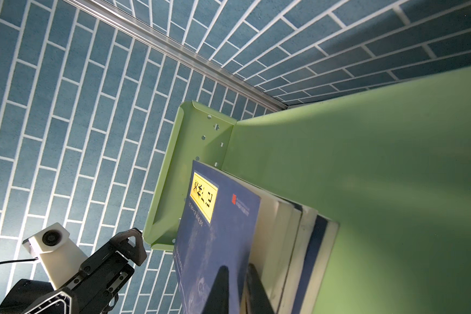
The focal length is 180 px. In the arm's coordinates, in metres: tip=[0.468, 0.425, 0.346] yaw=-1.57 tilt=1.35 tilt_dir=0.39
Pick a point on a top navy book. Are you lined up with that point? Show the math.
Top navy book: at (217, 224)
Going straight down, the gripper lands at: (241, 275)
Error right in the picture ≈ -0.034 m
Error up in the picture ≈ 0.038 m
Picture right, in the arm's axes = (cos(yaw), sin(yaw)) = (cos(-1.57), sin(-1.57)) = (0.001, -1.000)
Picture up, in the arm's axes = (-sin(yaw), cos(yaw)) = (1.000, 0.001)
Move = error right × picture right + error up × picture up = -0.034 × (0.001, -1.000) + 0.038 × (1.000, 0.001) = (0.038, 0.034) m
Target = tip + move = (0.468, 0.425) + (0.038, 0.034) = (0.506, 0.459) m
Distance to move = √(0.038² + 0.034²) = 0.051 m
Lined up (within 0.02 m)? 0.051 ≥ 0.02, so no
